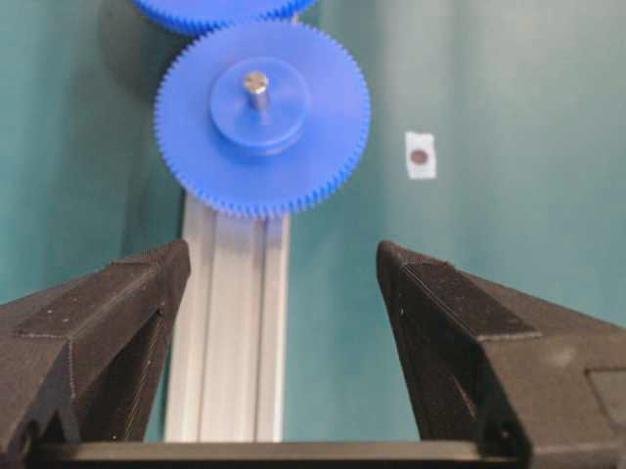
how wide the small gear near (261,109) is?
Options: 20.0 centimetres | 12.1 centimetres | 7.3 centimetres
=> 12.1 centimetres
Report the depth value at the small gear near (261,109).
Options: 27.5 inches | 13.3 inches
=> 13.3 inches
